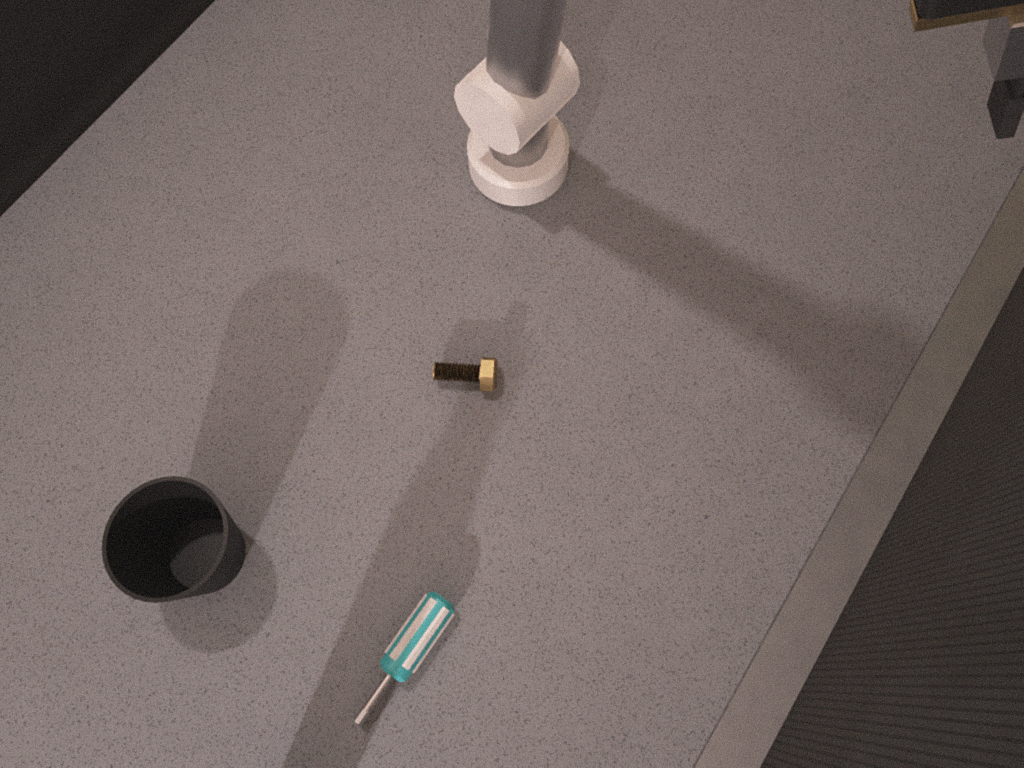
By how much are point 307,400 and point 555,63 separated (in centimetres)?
32.4

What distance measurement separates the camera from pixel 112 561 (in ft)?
1.833

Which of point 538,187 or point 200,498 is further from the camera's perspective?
point 538,187

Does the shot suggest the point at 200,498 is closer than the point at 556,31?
No

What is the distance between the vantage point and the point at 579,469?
0.648 metres

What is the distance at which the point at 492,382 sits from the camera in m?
0.652

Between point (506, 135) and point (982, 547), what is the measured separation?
0.839m

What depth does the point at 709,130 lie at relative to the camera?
75.2 cm

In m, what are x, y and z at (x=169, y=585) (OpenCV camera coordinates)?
(-0.249, 0.146, 0.601)

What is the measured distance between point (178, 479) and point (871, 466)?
4.321 ft

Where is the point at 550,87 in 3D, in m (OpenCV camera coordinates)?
(0.029, -0.224, 0.625)

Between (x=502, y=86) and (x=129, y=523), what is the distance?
0.410 metres

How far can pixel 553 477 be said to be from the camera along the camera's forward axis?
647 mm

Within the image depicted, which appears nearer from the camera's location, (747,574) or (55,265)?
(747,574)

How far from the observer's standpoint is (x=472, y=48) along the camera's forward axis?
78.7 cm

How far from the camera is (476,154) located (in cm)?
70.6

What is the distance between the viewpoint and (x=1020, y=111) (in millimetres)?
348

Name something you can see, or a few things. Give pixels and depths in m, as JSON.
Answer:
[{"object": "screwdriver", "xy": [410, 645], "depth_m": 0.583}, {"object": "bolt", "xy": [469, 373], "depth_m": 0.657}]
